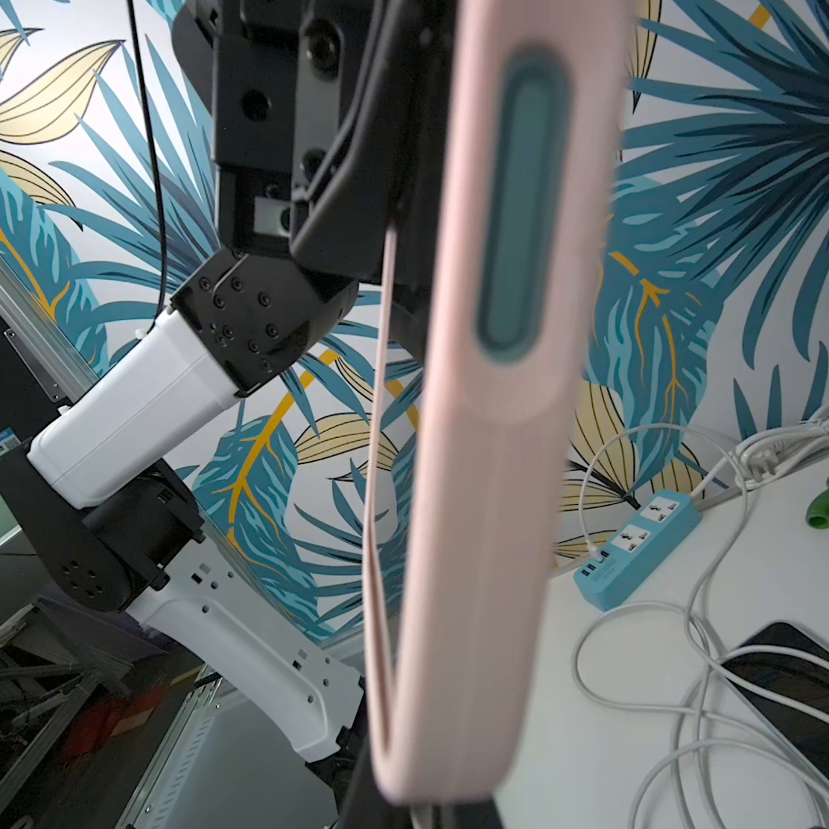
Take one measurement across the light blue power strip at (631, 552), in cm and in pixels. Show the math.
Physical span ≈ 16.5 cm
Endpoints: (586, 599), (688, 496)
Span in pixels = √((688 − 586)² + (599 − 496)²) = 145 px
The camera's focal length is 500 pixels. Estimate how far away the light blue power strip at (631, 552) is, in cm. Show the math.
Depth = focal length × physical span / span in pixels = 500 × 16.5 / 145 = 56.9 cm
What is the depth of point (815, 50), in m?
0.480
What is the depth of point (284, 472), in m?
0.716
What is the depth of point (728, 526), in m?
0.559
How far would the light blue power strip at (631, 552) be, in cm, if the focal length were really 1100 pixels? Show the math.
Depth = focal length × physical span / span in pixels = 1100 × 16.5 / 145 = 125.2 cm
